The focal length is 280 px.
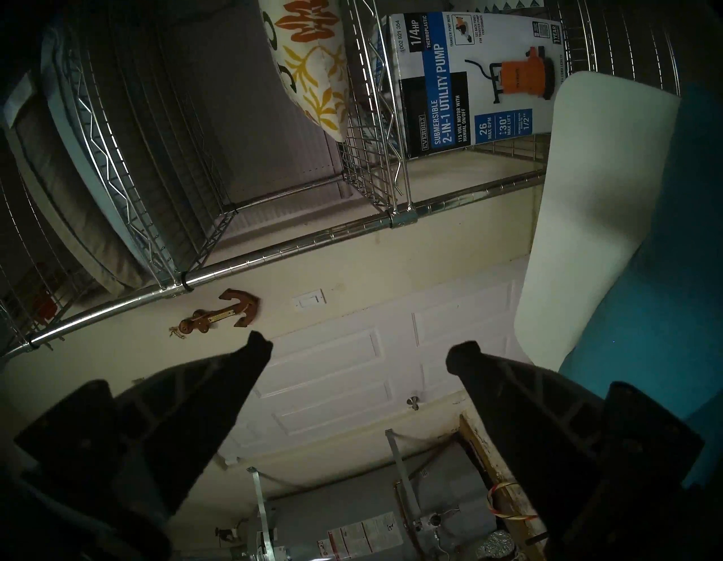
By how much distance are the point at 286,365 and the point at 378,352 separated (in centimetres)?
42.9

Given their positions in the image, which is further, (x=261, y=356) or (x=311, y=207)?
(x=311, y=207)

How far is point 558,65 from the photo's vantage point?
37.4 cm

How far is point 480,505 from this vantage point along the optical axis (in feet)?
3.915

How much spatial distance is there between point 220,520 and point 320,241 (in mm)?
2566

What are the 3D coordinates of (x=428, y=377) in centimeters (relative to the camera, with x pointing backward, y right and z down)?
(-146.0, 37.6, 53.2)

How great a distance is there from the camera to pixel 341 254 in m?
0.965

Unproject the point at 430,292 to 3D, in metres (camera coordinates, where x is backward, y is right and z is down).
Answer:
(-1.176, 0.308, 0.058)

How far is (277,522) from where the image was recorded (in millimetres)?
1397

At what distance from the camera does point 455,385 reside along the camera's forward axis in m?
1.548

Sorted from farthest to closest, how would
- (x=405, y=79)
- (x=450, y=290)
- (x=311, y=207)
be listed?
1. (x=450, y=290)
2. (x=311, y=207)
3. (x=405, y=79)

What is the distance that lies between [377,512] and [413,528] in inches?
8.57

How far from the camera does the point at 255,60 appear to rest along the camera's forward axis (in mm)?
682

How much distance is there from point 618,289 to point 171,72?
36.10 inches

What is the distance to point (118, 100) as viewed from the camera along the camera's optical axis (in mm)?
326

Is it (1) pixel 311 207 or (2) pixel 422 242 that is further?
(2) pixel 422 242

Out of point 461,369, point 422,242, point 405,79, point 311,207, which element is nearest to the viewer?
point 461,369

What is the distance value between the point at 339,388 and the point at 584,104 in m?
1.376

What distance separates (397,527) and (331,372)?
0.924 metres

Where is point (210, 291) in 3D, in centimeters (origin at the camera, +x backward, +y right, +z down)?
(-92.1, -51.7, 4.6)

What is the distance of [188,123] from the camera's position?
0.599 meters

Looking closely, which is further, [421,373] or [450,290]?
[421,373]

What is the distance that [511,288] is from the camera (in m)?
1.281
